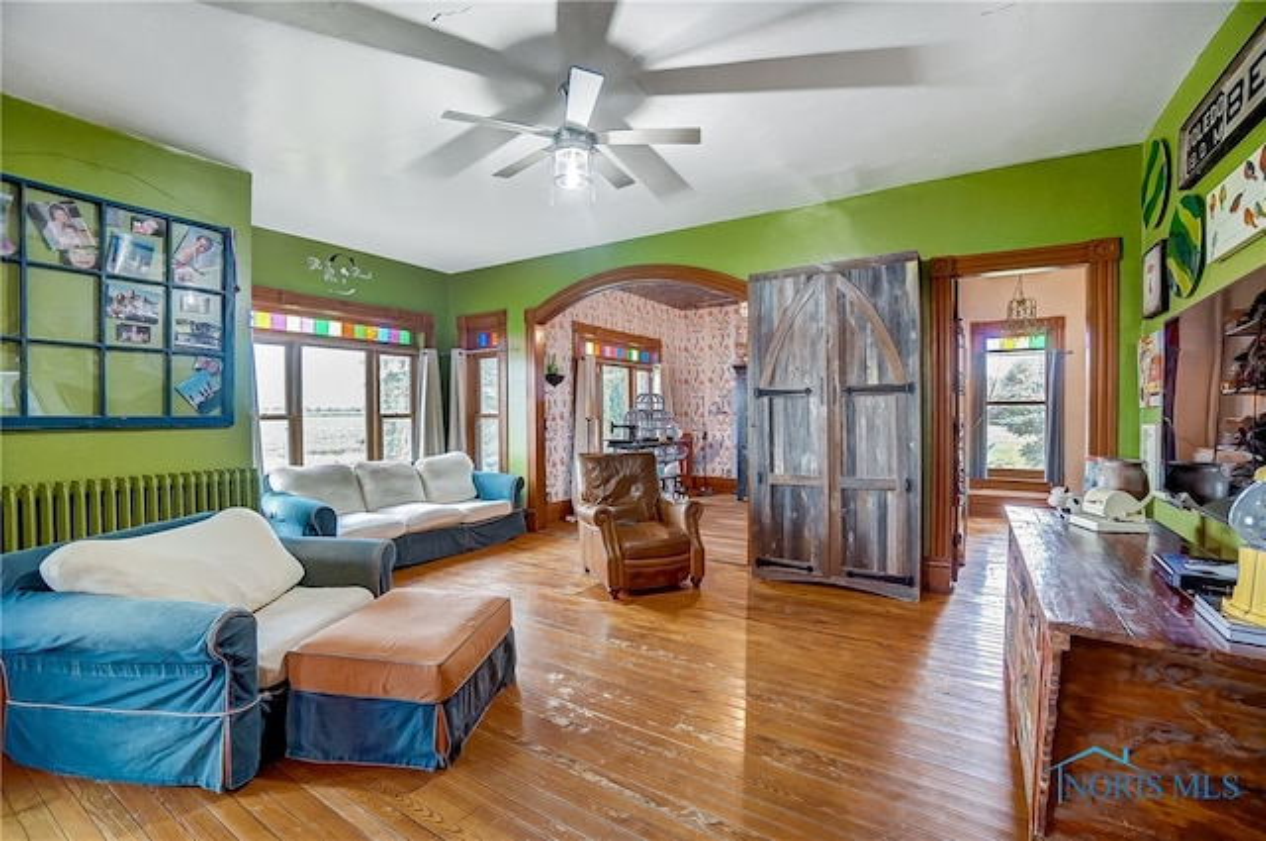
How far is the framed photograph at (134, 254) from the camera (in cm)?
313.5
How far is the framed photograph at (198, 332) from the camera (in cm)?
340.4
